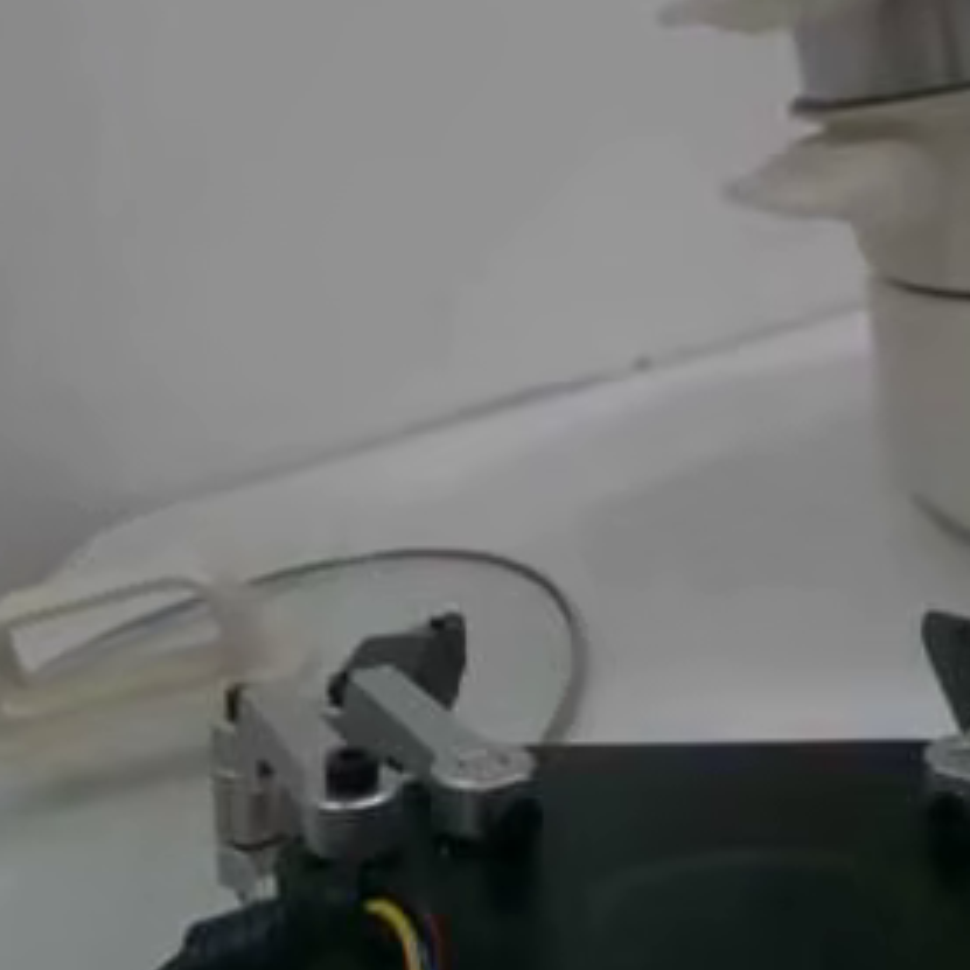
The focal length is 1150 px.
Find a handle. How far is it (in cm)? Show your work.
Position in the image: (22, 691)
Edge pixels: (99, 575), (123, 699)
Size in the image = sqrt((123 - 99)^2 + (699 - 575)^2) = 126 px
Real size ≈ 4.2 cm
Depth = focal length * real size / size in the image = 1150 * 4.2 / 126 = 38.3 cm
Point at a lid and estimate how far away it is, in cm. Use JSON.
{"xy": [1, 866], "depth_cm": 34.9}
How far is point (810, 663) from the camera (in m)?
0.338
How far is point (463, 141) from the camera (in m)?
0.675
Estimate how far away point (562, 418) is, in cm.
64.8
